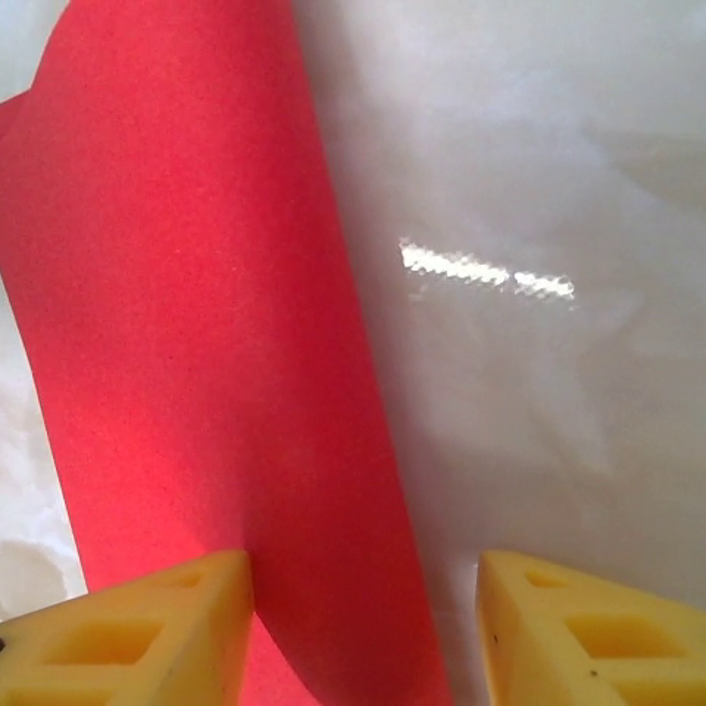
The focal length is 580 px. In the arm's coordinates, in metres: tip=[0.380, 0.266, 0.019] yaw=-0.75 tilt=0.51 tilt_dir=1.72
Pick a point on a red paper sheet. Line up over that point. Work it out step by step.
Red paper sheet: pixel (153, 194)
Where the gripper would land: (368, 575)
Offset right in the image ~ -0.039 m
Offset up in the image ~ 0.062 m
Image right, in the arm's axes = (cos(yaw), sin(yaw)) = (cos(-0.75), sin(-0.75)) = (0.732, -0.682)
Image up, in the arm's axes = (-sin(yaw), cos(yaw)) = (0.682, 0.732)
Move = offset right * image right + offset up * image up = -0.039 * (0.732, -0.682) + 0.062 * (0.682, 0.732) = (0.014, 0.072) m
Target = tip + move = (0.380, 0.266) + (0.014, 0.072) = (0.394, 0.338) m
Distance to move = sqrt(0.014**2 + 0.072**2) = 0.073 m
Lined up to begin with (within 0.02 m)? 0.073 >= 0.02, so no
